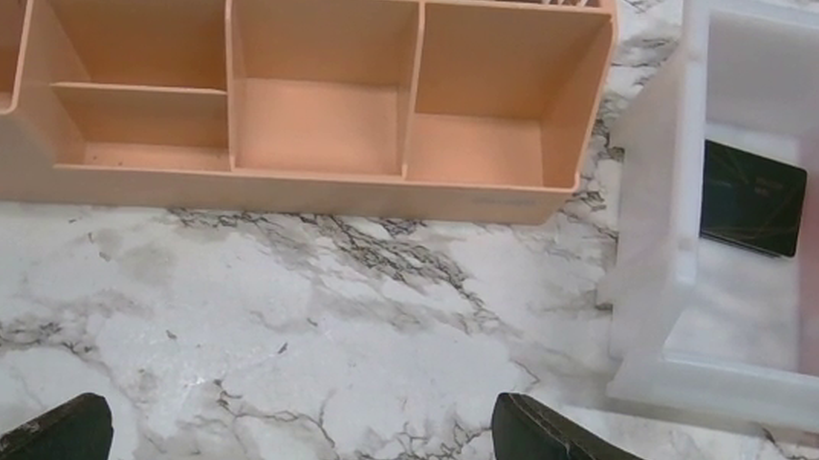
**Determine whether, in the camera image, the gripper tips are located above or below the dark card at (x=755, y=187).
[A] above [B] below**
B

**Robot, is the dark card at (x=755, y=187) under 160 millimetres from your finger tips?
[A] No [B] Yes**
A

